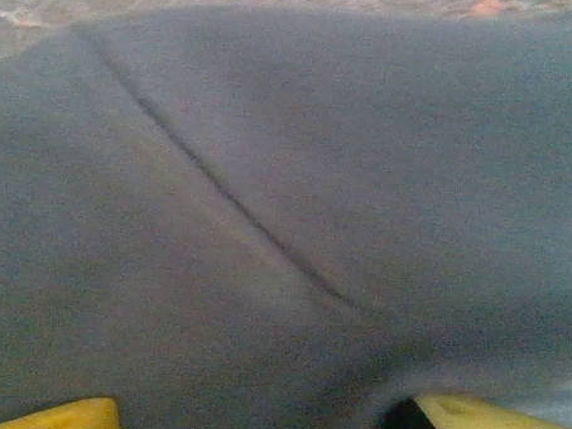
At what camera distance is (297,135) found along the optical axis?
5.67 inches

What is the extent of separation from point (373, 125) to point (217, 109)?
0.151 ft

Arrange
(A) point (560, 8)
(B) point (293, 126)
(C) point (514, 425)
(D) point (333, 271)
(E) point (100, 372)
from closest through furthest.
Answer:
(C) point (514, 425) < (E) point (100, 372) < (D) point (333, 271) < (B) point (293, 126) < (A) point (560, 8)

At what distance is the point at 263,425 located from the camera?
9.9 centimetres

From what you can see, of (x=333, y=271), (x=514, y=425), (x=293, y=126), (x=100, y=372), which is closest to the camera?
(x=514, y=425)

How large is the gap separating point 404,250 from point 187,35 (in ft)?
0.300

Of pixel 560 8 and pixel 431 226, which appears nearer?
pixel 431 226

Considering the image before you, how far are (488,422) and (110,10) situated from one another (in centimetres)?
14.4

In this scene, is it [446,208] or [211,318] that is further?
[446,208]

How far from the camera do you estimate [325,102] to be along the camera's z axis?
15.1 centimetres

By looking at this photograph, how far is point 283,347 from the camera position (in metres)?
0.107

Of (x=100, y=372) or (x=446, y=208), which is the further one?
(x=446, y=208)

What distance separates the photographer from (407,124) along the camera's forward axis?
15.2 cm

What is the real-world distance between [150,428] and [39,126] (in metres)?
0.082

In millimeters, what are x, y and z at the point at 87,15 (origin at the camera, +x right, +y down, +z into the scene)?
(-59, -60, 145)

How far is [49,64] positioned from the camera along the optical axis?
13.6cm

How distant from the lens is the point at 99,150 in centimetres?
12.7

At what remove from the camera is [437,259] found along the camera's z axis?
0.414ft

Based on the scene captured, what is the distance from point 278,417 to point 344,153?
75mm

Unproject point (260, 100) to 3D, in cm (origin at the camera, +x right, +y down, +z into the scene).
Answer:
(-0.8, -3.4, 14.8)

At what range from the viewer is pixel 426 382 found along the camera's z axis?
0.102 meters

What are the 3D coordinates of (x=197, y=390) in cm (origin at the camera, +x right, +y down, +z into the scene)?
(-1.8, 3.7, 10.1)

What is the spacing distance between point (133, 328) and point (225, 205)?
4.0cm
